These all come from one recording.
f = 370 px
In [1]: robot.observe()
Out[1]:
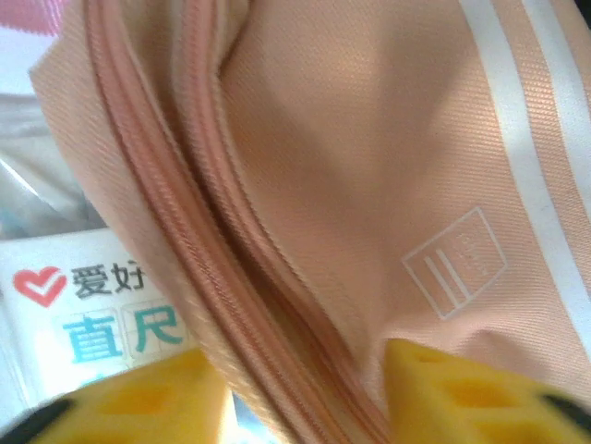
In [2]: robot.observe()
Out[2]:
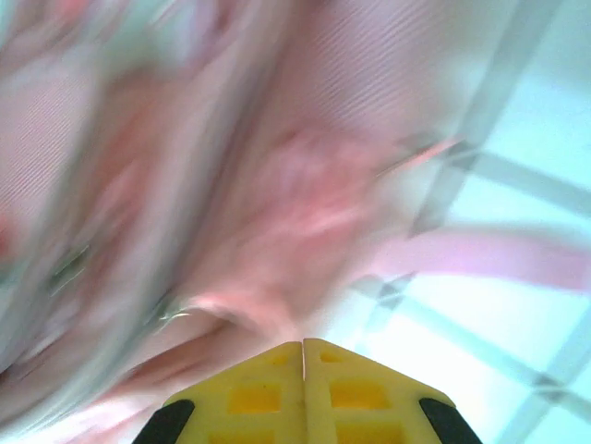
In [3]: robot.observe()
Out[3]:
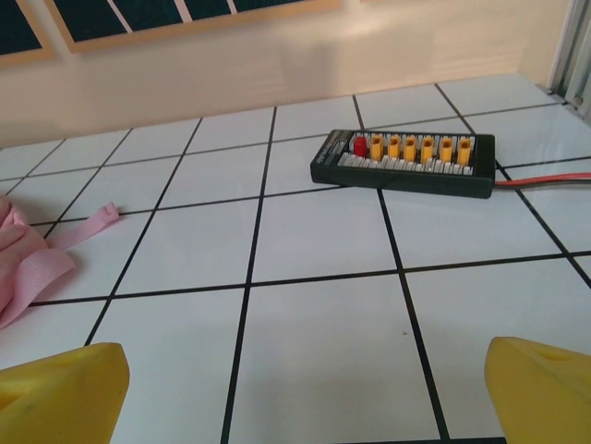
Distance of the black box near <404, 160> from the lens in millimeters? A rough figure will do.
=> 295 mm
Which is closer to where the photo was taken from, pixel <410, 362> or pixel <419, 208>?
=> pixel <410, 362>
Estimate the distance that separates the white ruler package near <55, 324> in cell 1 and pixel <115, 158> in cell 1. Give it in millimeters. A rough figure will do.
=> 47 mm
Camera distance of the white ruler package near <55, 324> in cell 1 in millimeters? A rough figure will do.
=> 89 mm
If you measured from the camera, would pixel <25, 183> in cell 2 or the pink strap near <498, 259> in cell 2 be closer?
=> the pink strap near <498, 259> in cell 2
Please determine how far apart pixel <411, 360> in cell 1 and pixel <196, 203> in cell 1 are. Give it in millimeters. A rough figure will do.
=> 56 mm
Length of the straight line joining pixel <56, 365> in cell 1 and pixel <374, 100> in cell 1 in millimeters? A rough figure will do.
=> 105 mm
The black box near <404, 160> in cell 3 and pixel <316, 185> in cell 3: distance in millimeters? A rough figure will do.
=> 76 mm
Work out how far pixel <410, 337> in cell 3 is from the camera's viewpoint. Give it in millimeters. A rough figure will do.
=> 197 mm
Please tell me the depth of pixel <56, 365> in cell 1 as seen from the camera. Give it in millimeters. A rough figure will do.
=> 91 mm
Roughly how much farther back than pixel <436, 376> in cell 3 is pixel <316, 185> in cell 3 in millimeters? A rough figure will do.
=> 142 mm
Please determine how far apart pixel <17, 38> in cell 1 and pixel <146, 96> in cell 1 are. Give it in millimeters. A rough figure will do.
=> 33 mm
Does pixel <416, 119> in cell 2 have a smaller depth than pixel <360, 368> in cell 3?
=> no
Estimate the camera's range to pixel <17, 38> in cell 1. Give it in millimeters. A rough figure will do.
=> 79 mm
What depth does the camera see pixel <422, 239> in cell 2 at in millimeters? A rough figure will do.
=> 228 mm
